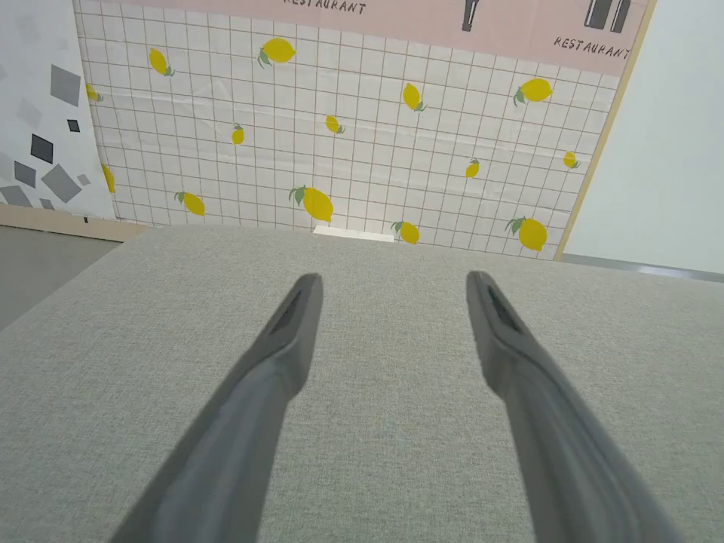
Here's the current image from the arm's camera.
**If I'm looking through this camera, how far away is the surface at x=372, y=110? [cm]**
approximately 85.2 cm

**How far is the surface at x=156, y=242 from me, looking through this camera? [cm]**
approximately 45.7 cm

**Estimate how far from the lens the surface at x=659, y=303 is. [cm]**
approximately 40.5 cm

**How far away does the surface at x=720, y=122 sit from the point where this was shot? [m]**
approximately 0.941 m

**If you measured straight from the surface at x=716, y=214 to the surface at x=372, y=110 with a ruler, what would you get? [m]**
approximately 1.137 m

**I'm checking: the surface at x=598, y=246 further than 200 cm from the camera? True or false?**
false

